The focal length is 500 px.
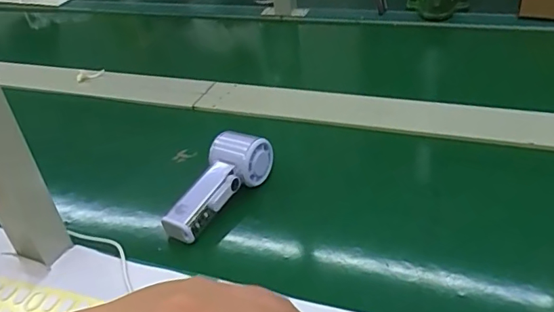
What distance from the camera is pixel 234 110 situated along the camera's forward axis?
776mm

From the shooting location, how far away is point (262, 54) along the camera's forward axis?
1471 millimetres

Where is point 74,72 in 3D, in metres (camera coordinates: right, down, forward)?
(-0.373, -0.154, 0.915)

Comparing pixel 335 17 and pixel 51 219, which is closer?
pixel 51 219

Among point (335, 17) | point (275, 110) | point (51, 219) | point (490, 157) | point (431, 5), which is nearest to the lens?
point (51, 219)

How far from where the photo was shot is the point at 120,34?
1422mm

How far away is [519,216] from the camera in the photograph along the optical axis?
73.3cm

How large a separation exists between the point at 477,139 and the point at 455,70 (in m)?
0.45

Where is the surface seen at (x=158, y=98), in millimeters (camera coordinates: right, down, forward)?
(-198, -97, 833)

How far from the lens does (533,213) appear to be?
0.72 m

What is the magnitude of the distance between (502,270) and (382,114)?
1.019 feet

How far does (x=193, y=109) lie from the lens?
791 millimetres

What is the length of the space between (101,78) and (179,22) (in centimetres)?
51.5

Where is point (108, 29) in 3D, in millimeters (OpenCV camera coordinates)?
(-473, -353, 1394)

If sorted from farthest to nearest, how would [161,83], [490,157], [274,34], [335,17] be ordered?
[274,34]
[335,17]
[161,83]
[490,157]

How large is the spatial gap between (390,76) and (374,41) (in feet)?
0.33

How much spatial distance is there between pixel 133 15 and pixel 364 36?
2.068 feet

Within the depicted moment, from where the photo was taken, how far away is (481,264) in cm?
79.2

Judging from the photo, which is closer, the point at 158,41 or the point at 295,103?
the point at 295,103

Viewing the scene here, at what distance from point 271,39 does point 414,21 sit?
0.45 m

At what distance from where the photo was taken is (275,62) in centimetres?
145.4

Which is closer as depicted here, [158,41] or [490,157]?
[490,157]

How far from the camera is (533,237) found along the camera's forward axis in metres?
0.74
